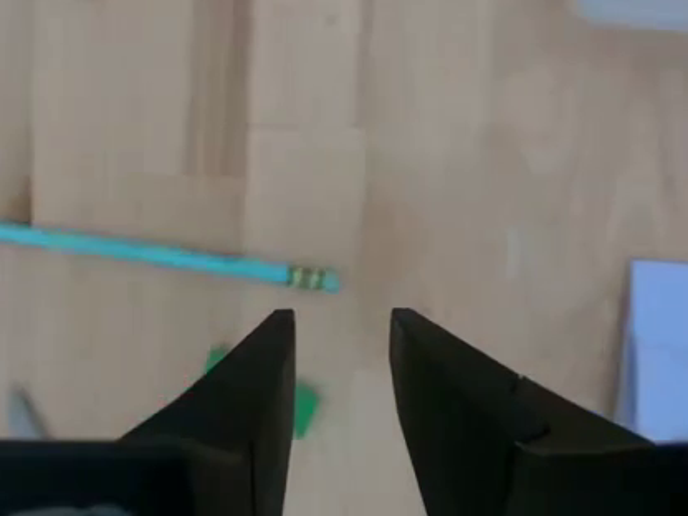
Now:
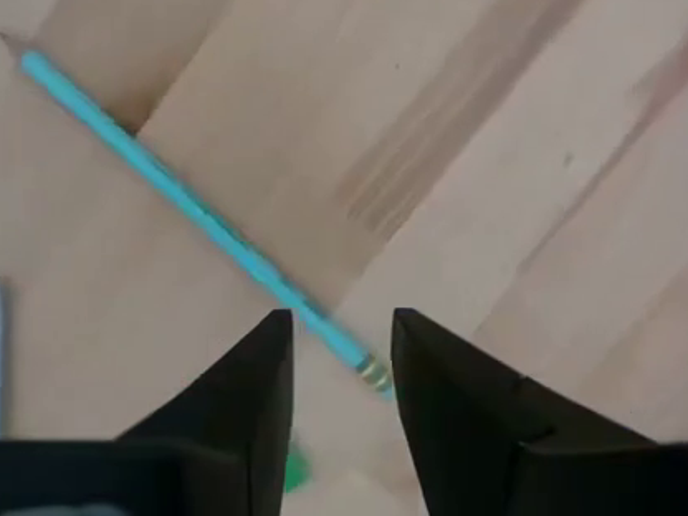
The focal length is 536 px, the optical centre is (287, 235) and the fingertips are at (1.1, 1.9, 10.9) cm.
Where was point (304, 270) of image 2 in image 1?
[202, 236]
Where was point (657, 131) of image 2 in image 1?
out of view
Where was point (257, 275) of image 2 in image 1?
[169, 262]
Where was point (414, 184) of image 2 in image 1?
[235, 121]
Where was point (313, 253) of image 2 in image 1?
[199, 220]
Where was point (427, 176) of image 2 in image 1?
[239, 109]
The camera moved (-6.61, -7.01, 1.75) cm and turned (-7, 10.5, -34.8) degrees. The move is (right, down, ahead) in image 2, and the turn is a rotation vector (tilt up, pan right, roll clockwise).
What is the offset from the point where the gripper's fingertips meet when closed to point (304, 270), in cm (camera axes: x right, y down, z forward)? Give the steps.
Match in image 1: (202, 236)
Lens distortion: small
Without the rotation = (202, 236) rotated by (7, -10.5, 34.8) degrees = (137, 91)
Disparity in y = 91 − 270 = -179 px
Pixels from centre = 91 − 235 = -144 px
Depth = (focal length × move down − pixels from centre × move ahead) / disparity = (536 × (-7.01) − (-144) × 1.75) / (-179) = (-3757.36 − (-252)) / (-179) = -3505.36 / (-179) = 19.6 cm
Right of the camera = (x − centre x) × depth / focal length = (304 − 287) × 19.6 / 536 = 0.6 cm
Down from the camera = (y − centre y) × depth / focal length = (270 − 235) × 19.6 / 536 = 1.3 cm
Offset = (right, down, depth) − fingertips = (0.6, 1.3, 19.6) − (1.1, 1.9, 10.9) = (-0.5, -0.6, 8.7) cm
Would closing now pinch that exact spot? no
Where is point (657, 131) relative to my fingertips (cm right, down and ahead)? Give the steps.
Match in image 1: out of view, so can't triangulate
Estimated depth ≈ 19.2 cm
Right of the camera ≈ 13.4 cm
Down from the camera ≈ -3.8 cm
Offset = (right, down, depth) − fingertips = (13.4, -3.8, 19.2) − (1.1, 1.9, 10.9) = (12.3, -5.7, 8.3) cm
Would closing now pinch that exact spot? no
